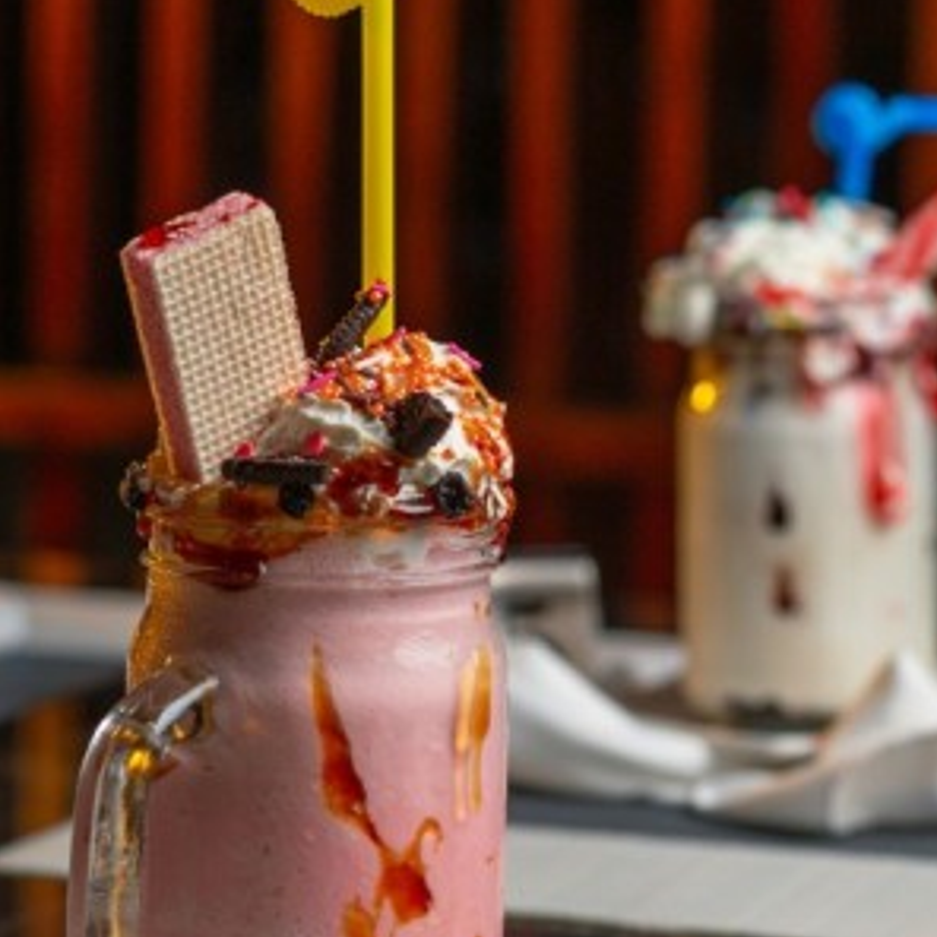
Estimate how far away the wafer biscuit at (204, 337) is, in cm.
96.8
